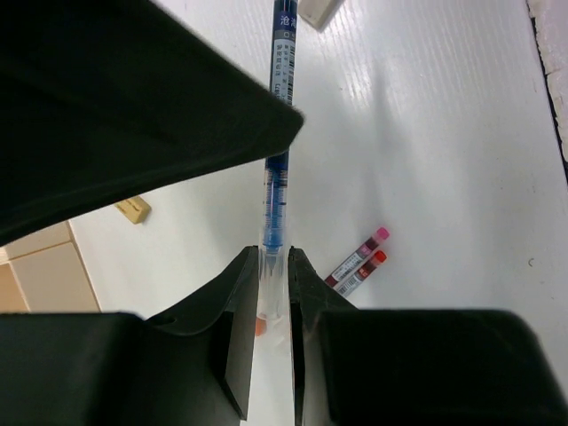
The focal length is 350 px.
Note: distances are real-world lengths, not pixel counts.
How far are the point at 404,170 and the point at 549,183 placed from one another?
0.307ft

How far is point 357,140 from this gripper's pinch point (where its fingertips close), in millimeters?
153

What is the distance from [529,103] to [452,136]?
0.161 ft

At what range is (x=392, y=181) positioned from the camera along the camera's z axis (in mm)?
265

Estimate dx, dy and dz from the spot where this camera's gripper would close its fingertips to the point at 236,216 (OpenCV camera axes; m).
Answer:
(-0.040, -0.015, 0.170)

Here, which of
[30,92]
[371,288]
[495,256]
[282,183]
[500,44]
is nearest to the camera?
[30,92]

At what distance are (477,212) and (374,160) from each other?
0.082m

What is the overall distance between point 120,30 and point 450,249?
10.04 inches

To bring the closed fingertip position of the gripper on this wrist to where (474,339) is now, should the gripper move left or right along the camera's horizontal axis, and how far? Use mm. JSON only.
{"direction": "right", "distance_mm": 24}

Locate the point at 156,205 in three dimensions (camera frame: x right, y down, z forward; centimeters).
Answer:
(-13.1, -0.8, 34.9)

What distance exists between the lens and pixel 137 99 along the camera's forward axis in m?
0.077

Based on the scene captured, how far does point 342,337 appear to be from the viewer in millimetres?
33

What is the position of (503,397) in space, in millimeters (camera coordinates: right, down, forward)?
(18, 16, 29)

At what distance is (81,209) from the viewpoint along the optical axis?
7.8 centimetres

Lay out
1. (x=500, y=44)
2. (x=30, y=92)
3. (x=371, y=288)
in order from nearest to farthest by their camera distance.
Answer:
(x=30, y=92) < (x=500, y=44) < (x=371, y=288)

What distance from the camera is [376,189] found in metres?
0.270

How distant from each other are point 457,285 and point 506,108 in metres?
0.130

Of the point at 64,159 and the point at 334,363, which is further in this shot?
the point at 64,159

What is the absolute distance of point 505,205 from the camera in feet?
0.793

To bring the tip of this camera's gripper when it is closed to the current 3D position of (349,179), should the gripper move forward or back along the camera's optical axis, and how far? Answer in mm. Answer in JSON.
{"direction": "forward", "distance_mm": 127}

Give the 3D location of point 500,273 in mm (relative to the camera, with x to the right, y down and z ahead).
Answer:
(156, 44, 252)

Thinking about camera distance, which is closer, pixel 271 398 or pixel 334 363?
pixel 334 363

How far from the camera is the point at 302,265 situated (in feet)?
0.391

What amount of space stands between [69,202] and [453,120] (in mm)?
242

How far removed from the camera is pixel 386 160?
0.264 metres

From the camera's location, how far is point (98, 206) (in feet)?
0.263

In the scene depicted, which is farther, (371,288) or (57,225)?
(57,225)
